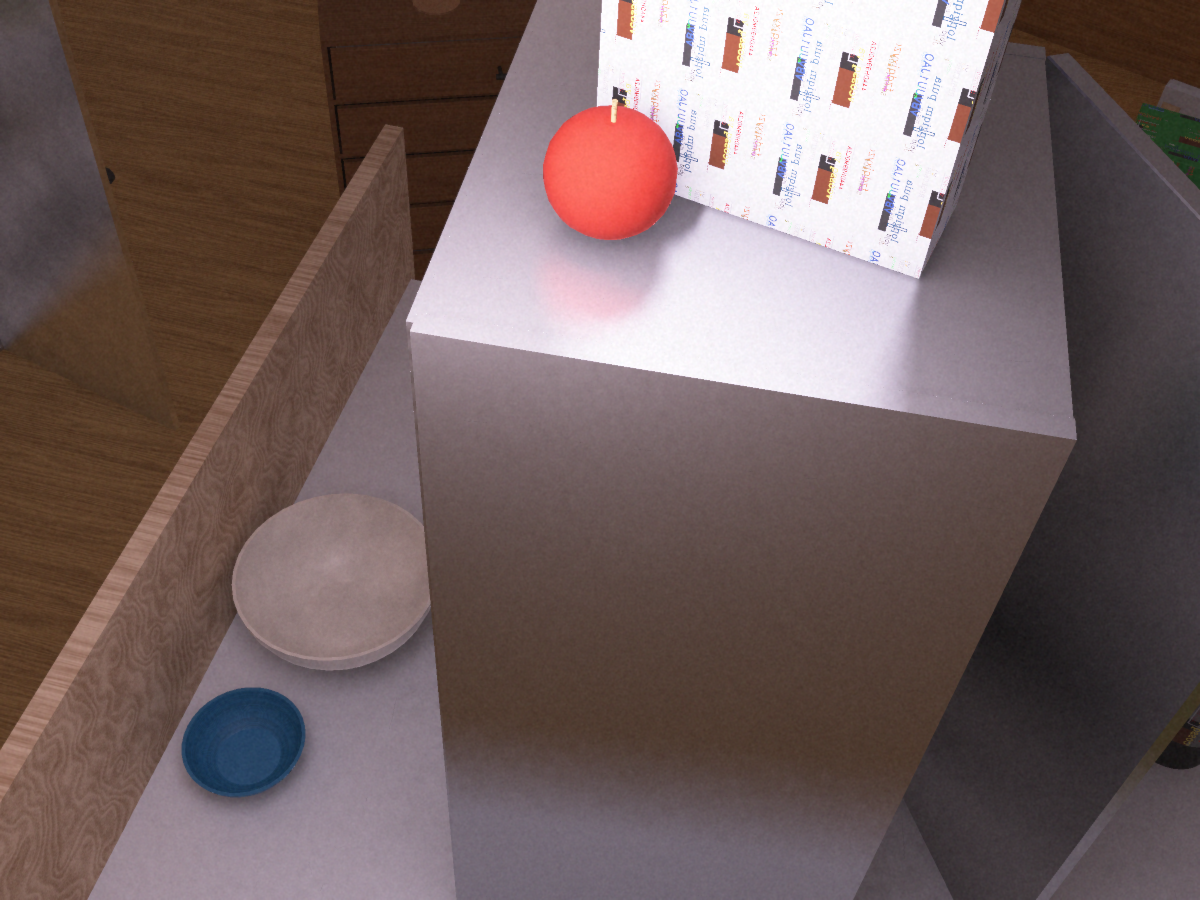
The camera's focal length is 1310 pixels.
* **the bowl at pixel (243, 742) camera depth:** 1119 mm
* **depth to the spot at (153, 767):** 1099 mm
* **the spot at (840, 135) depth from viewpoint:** 562 mm
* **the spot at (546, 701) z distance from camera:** 765 mm
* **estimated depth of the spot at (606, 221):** 573 mm
